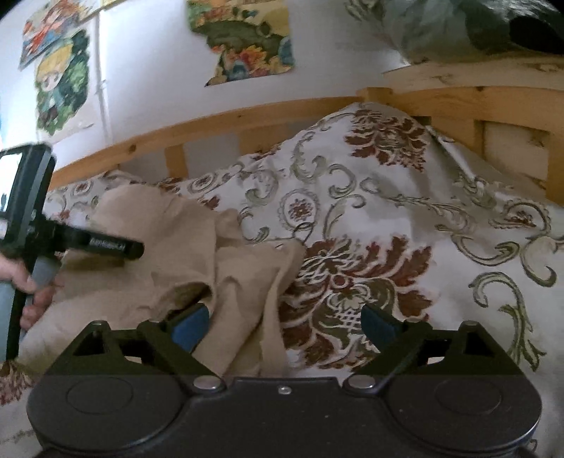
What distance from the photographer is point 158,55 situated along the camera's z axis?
20.77 inches

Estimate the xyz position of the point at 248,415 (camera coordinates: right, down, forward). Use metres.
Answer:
(-0.007, 0.034, 0.043)

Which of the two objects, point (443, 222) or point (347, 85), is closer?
point (443, 222)

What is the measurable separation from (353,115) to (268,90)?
0.913 ft

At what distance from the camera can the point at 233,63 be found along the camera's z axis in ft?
1.885

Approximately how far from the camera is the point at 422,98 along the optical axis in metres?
0.422

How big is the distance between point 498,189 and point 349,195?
201 millimetres

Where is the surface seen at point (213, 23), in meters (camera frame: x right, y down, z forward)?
(-0.197, -0.598, 0.510)

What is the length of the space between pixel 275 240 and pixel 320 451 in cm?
31.4

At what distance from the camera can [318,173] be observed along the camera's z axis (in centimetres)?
41.0

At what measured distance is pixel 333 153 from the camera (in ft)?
1.360

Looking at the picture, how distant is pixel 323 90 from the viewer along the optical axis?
628 millimetres

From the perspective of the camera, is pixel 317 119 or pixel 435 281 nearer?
pixel 435 281

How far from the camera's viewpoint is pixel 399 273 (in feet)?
0.696

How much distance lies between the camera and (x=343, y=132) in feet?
1.429

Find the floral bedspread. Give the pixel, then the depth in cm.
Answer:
(405, 211), 28.1 cm

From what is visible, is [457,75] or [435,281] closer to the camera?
[435,281]

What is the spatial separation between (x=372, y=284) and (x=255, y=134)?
0.504 metres
